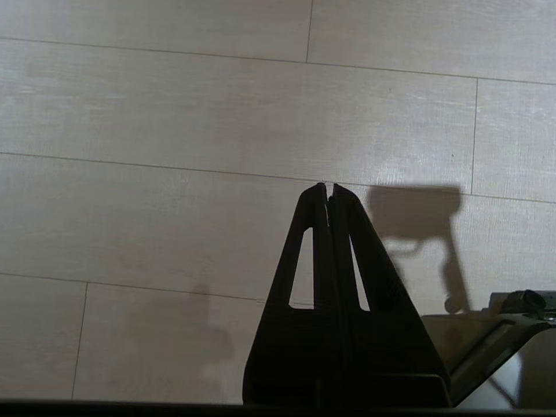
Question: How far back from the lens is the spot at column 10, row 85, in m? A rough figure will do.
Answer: About 0.65 meters.

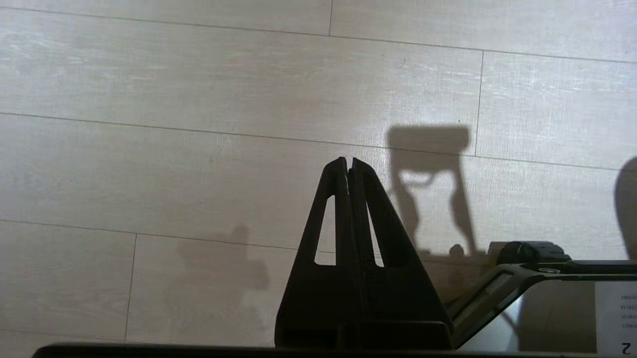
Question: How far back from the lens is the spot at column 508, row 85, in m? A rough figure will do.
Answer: About 0.59 meters.

